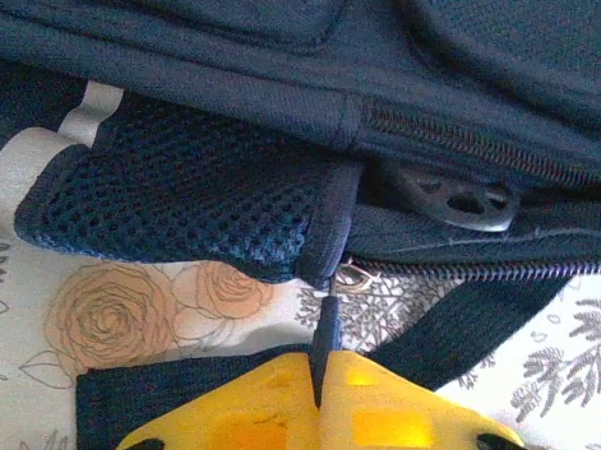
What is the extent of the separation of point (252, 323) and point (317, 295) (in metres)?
0.03

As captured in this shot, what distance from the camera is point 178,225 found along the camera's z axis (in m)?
0.11

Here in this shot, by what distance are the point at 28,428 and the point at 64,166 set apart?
0.09 meters

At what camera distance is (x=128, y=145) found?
4.68 inches

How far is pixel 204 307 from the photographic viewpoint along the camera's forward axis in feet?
0.56

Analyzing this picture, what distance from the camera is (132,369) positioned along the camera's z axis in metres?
0.16

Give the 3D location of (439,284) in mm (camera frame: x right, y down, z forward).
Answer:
(53, 23, 190)

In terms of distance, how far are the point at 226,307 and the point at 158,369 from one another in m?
0.03

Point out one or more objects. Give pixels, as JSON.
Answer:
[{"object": "mesh side pocket", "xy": [179, 193]}]

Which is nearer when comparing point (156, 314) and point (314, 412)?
point (314, 412)

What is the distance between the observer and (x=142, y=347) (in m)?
0.16

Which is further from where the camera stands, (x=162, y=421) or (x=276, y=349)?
(x=276, y=349)

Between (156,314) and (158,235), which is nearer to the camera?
(158,235)

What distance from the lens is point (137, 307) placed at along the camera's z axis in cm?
16.5

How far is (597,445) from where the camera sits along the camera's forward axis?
7.37 inches

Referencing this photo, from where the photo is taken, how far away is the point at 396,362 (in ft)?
0.58

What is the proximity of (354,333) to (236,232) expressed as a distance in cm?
8.7

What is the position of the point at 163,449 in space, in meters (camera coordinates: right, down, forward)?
(-0.017, 0.028, 0.064)
